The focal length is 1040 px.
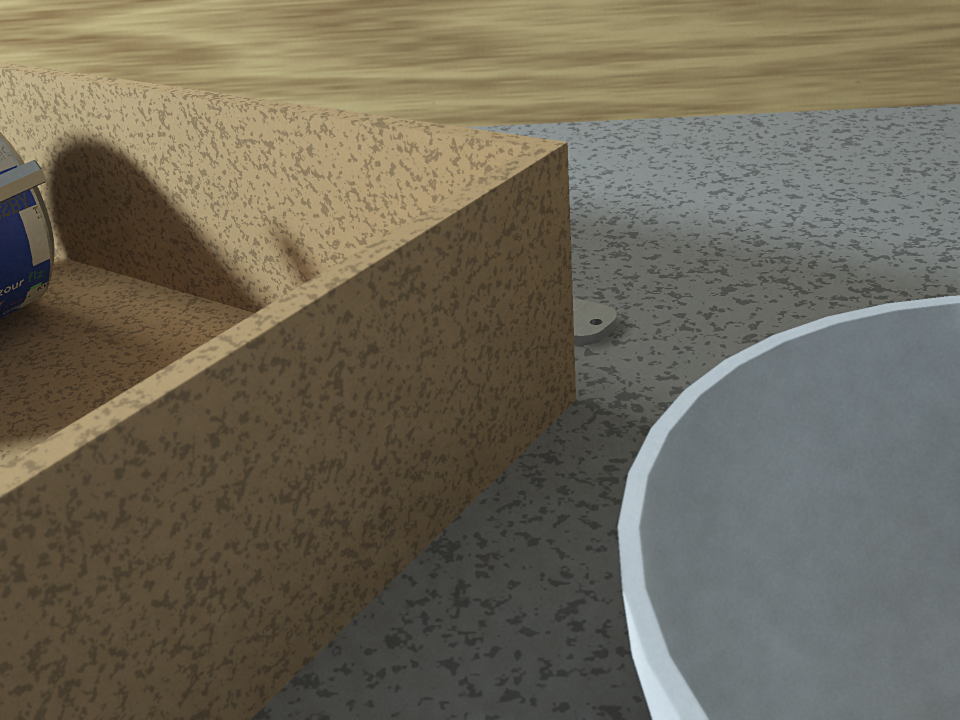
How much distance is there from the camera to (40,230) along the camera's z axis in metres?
0.331

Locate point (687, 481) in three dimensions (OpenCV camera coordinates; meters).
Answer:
(0.036, 0.021, 0.180)

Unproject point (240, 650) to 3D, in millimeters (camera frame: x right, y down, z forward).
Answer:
(-45, 55, 196)

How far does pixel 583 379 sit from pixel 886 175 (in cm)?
19.3

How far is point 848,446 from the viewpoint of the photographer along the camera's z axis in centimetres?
20.6

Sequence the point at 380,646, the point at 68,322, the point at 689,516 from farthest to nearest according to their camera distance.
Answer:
the point at 68,322
the point at 380,646
the point at 689,516

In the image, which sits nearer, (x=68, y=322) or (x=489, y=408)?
(x=489, y=408)

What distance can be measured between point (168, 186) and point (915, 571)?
0.827ft

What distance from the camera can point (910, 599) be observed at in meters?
0.203

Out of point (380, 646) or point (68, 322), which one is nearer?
point (380, 646)

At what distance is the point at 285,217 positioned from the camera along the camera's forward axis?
0.316 meters

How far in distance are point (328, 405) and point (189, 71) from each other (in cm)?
61.0

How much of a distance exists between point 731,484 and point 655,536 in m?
0.030

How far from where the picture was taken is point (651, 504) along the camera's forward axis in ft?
0.537

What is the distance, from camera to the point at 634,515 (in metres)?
0.153

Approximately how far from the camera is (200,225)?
342 millimetres

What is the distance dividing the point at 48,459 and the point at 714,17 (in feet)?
2.080

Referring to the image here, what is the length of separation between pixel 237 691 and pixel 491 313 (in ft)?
0.326

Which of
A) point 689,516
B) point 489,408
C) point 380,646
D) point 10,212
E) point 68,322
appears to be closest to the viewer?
point 689,516

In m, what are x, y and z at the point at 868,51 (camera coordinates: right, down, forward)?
(0.260, -0.207, 0.698)

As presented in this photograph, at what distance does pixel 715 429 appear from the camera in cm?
18.6

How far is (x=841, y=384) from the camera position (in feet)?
0.665
